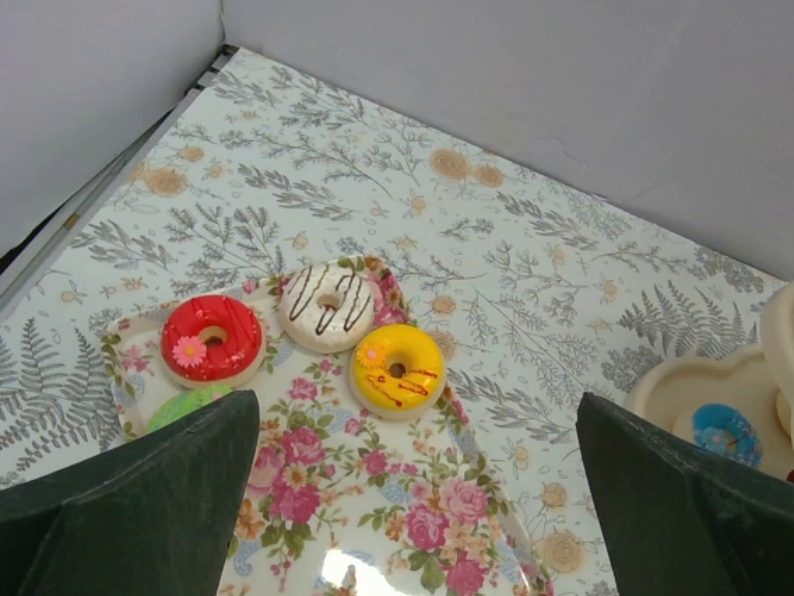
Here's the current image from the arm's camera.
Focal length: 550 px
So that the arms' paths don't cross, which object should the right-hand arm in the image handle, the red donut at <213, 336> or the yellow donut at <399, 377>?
The yellow donut.
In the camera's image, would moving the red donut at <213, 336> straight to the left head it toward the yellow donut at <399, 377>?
No.
